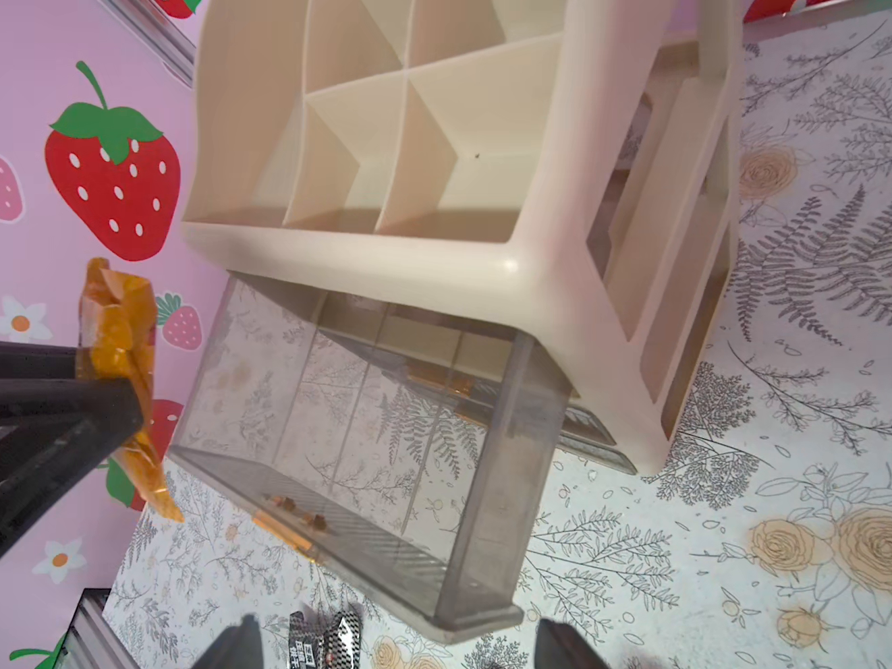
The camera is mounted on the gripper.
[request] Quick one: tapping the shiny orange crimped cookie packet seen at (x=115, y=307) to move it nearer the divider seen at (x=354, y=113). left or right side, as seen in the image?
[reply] left
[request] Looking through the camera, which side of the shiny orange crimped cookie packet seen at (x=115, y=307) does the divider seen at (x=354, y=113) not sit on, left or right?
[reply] left
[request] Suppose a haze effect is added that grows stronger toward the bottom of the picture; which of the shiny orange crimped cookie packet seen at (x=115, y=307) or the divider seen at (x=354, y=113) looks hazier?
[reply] the shiny orange crimped cookie packet
